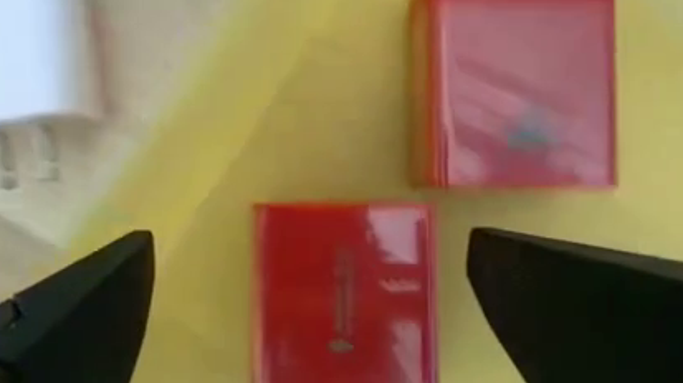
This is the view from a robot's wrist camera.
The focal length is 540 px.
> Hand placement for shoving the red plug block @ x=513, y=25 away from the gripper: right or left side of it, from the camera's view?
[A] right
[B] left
B
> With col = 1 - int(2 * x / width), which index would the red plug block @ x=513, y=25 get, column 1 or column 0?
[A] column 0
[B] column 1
A
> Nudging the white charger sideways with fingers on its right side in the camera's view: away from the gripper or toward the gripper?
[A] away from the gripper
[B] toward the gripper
A
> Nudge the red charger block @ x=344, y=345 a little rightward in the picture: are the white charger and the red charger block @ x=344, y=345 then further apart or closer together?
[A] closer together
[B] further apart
B
